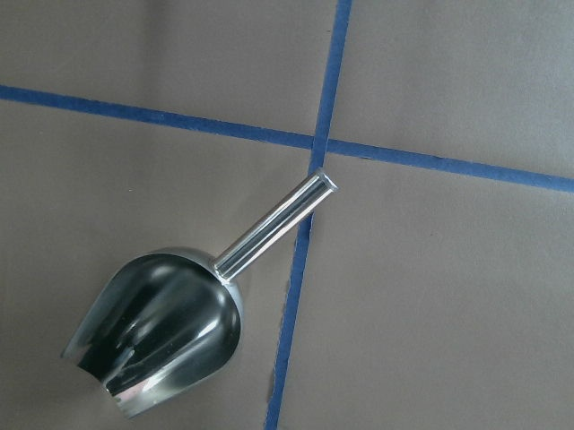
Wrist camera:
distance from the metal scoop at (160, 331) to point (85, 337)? 0.054 m
